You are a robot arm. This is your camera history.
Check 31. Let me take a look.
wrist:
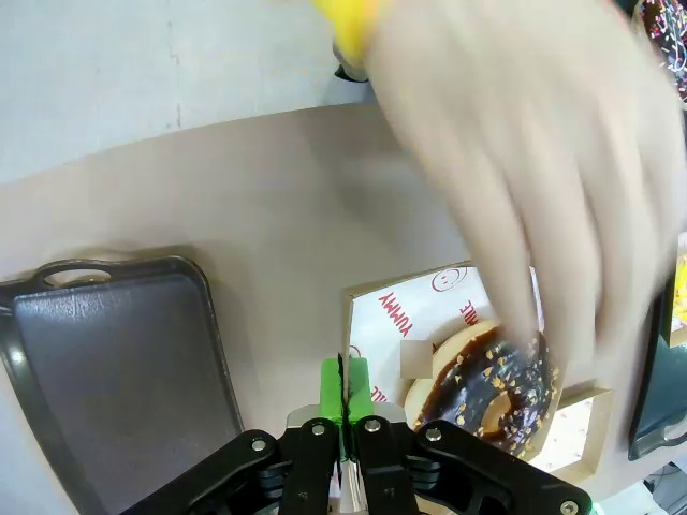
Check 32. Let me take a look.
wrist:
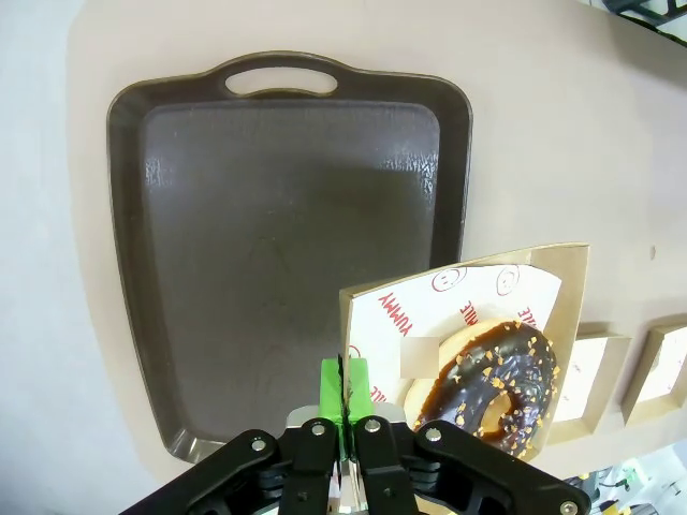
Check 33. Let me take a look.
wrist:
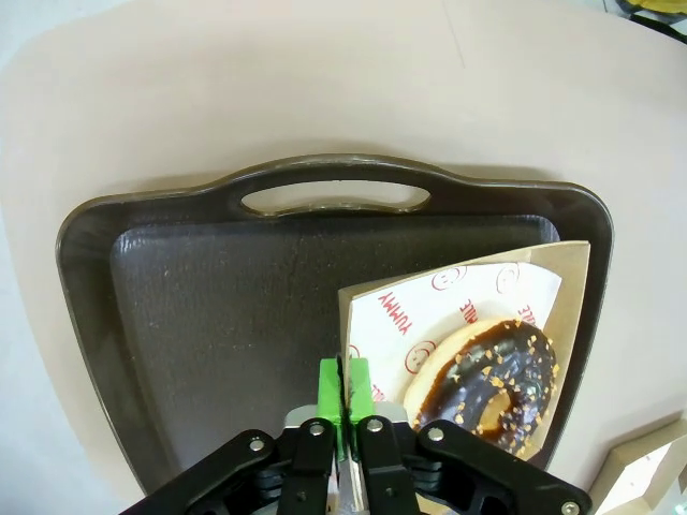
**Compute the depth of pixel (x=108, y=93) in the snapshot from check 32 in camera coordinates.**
0.277 m

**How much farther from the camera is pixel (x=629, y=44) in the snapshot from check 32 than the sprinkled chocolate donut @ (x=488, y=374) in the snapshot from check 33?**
0.111 m

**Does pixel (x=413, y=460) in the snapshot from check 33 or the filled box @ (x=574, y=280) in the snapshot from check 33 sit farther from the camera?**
the filled box @ (x=574, y=280) in the snapshot from check 33

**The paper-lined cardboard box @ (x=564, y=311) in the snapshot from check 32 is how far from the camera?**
0.175 m

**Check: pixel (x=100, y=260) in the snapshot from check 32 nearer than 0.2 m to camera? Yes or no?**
no

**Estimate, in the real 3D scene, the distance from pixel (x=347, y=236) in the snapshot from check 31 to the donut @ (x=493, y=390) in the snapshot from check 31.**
0.205 m

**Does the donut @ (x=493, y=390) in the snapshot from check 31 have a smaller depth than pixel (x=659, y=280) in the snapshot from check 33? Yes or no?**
yes

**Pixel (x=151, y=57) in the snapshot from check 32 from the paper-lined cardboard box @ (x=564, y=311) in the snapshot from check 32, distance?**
0.351 m

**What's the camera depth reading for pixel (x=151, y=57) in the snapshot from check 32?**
0.269 m

